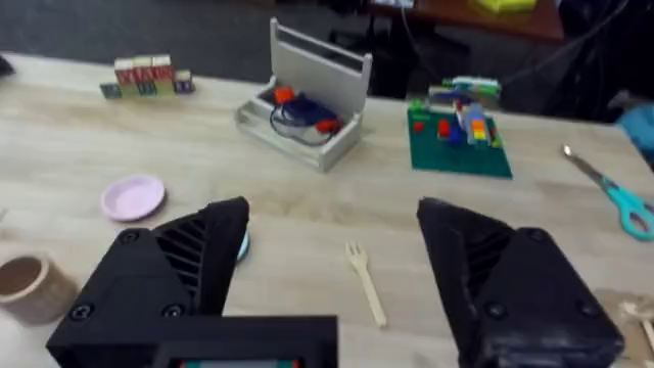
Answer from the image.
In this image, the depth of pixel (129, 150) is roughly 58.1 cm.
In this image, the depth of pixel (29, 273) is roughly 39.4 cm.
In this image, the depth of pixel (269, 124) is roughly 63.3 cm.
